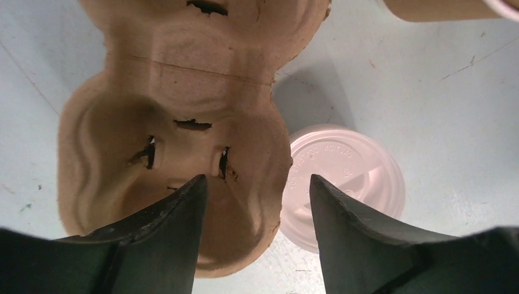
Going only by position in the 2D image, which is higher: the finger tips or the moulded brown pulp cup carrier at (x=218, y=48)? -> The moulded brown pulp cup carrier at (x=218, y=48) is higher in the 2D image.
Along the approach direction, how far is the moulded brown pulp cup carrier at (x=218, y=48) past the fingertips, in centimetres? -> Around 2.5 cm forward.
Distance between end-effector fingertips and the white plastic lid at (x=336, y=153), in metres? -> My estimate: 0.067 m.
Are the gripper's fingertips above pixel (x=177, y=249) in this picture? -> Yes.
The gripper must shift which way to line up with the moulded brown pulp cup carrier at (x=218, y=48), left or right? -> Should be left.
